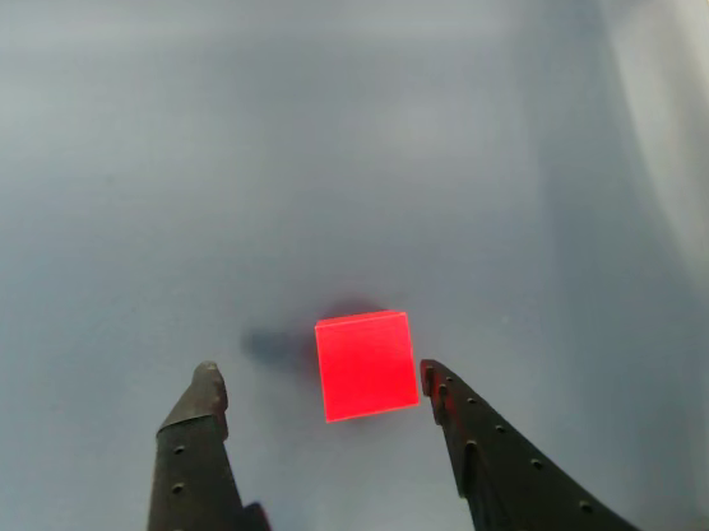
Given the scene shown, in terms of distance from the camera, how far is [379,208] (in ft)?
0.55

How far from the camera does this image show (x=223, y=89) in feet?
0.53

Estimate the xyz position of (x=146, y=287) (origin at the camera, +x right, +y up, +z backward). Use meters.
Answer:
(-0.096, -0.010, -0.147)

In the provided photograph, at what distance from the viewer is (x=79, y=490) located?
0.14 m

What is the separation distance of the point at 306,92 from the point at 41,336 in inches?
6.57

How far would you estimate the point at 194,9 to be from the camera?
161mm

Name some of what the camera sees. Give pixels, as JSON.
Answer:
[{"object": "red cube", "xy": [369, 364]}]

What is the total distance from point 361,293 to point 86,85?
16.3 cm

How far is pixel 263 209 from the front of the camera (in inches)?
6.22

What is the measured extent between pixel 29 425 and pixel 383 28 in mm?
256

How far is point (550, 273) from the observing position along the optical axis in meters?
0.18

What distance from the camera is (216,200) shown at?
155 millimetres

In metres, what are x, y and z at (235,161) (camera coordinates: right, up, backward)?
(-0.059, 0.051, -0.158)

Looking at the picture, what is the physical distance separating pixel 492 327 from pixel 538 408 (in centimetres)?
5.2

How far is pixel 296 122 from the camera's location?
16.4 cm
